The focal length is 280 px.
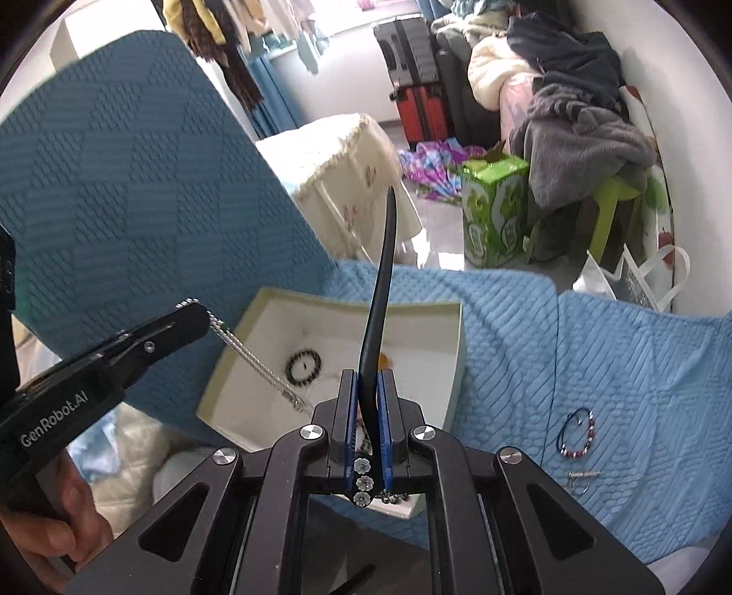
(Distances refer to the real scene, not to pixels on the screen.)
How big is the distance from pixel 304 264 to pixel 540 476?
1.326ft

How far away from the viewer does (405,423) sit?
8.6 centimetres

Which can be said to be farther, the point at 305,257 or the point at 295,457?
the point at 305,257

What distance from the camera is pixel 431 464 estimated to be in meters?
0.070

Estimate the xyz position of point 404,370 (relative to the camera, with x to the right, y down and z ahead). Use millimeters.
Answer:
(48, 76, 324)

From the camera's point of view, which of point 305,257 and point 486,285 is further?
point 305,257

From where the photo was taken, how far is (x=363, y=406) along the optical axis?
4.38 inches

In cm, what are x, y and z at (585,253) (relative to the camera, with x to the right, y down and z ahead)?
(77.9, -18.3, 74.5)

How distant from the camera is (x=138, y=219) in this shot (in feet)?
0.673

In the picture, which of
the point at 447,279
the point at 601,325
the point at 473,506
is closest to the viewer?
the point at 473,506

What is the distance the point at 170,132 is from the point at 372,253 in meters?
0.544

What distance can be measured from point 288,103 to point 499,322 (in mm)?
2389

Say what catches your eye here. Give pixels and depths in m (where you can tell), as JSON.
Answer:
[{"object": "small metal clasp", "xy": [582, 478]}, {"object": "green carton", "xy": [494, 215], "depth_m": 0.677}, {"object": "open white box", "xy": [458, 348]}, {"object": "dark teal cushion", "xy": [137, 183], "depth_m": 0.196}, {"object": "covered stool", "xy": [348, 170], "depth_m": 0.559}]

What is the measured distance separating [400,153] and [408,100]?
0.338m

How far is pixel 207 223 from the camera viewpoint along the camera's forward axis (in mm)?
277

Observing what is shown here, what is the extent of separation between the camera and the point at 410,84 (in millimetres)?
1083

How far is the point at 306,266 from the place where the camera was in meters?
0.421

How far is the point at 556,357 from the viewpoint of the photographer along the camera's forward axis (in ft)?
0.872
